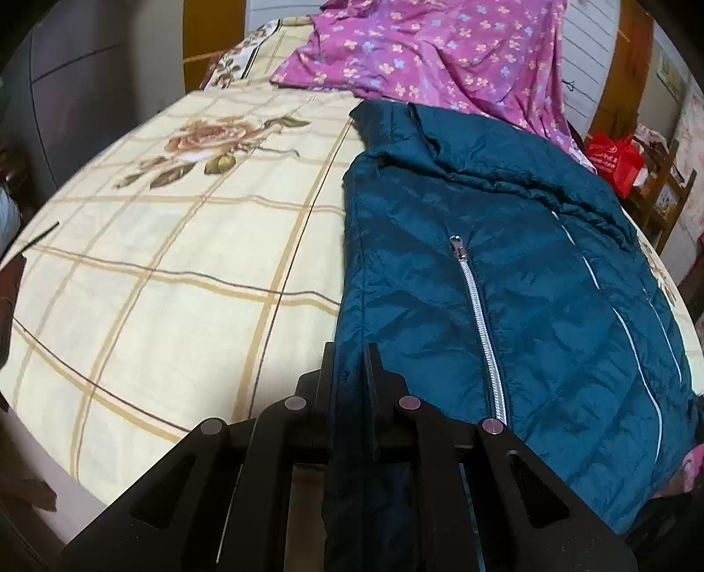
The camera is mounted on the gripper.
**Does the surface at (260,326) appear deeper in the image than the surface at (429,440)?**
yes

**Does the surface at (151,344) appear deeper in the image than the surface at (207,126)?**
no

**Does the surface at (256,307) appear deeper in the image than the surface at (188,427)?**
yes

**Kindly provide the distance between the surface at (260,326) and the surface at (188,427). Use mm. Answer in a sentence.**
The surface at (188,427) lies at a distance from the surface at (260,326) of about 72 millimeters.

